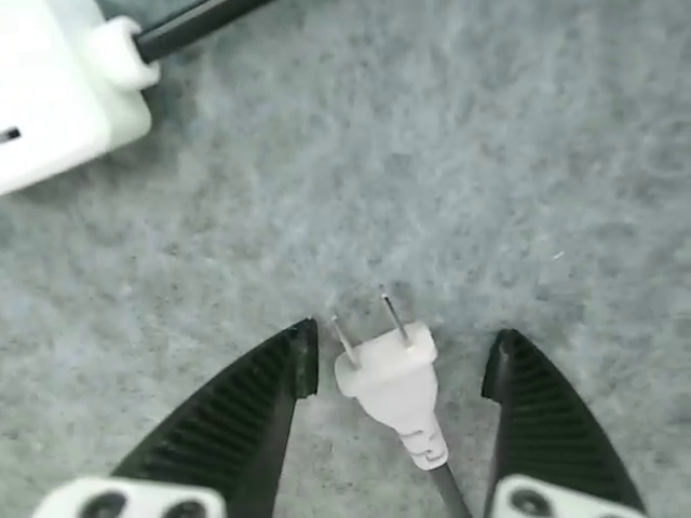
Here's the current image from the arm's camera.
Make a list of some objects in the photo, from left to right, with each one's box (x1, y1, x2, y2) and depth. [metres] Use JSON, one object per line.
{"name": "white power plug", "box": [0, 0, 160, 194], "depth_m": 0.086}
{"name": "white power plug", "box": [334, 295, 449, 471], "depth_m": 0.123}

